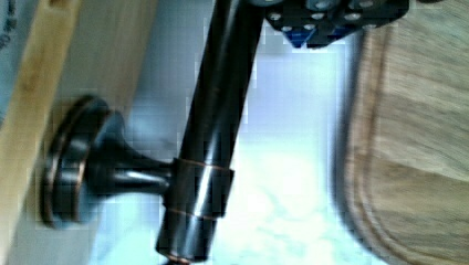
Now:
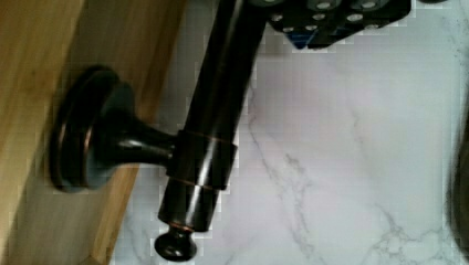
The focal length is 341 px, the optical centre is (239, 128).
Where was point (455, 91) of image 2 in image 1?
[338, 67]
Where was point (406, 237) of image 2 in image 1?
[290, 217]
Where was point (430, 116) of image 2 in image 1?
[313, 94]
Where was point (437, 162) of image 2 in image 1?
[321, 141]
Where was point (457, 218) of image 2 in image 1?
[341, 195]
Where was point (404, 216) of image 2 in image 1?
[288, 197]
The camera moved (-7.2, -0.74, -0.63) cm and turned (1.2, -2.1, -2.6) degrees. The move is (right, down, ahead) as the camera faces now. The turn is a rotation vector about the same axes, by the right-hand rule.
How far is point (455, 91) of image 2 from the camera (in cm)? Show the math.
In image 1: (338, 67)
Lens distortion: small
Corrected for the turn = (338, 67) rotated by (-1.2, 2.1, 2.6) degrees = (354, 79)
Shift in x = 354 - 455 = -101 px
Pixels from centre = 354 - 239 = 115 px
Depth = (focal length * move right - pixels from centre * move ahead) / shift = (341 * (-7.2) - 115 * (-0.63)) / (-101) = (-2455.2 - (-72.45)) / (-101) = -2382.75 / (-101) = 23.6 cm
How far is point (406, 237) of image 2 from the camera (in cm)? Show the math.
In image 1: (290, 217)
Lens distortion: small
Corrected for the turn = (290, 217) rotated by (-1.2, 2.1, 2.6) degrees = (299, 228)
Shift in x = 299 - 406 = -107 px
Pixels from centre = 299 - 239 = 60 px
Depth = (focal length * move right - pixels from centre * move ahead) / shift = (341 * (-7.2) - 60 * (-0.63)) / (-107) = (-2455.2 - (-37.8)) / (-107) = -2417.4 / (-107) = 22.6 cm
